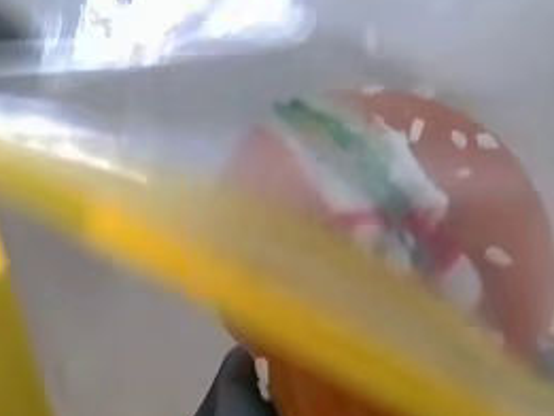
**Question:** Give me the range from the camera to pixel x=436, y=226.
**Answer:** Approximately 72 mm.

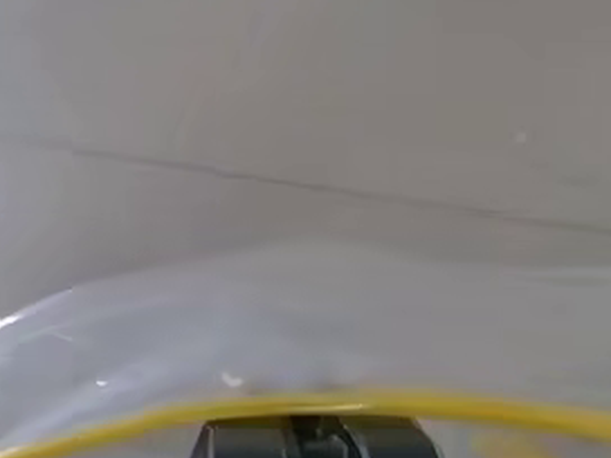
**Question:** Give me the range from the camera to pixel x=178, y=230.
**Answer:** Approximately 311 mm.

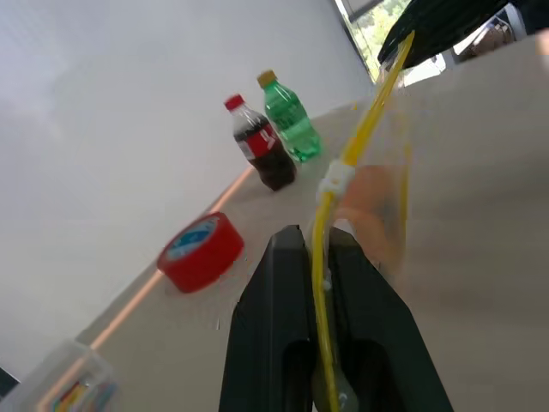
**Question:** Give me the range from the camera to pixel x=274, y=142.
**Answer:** Approximately 498 mm.

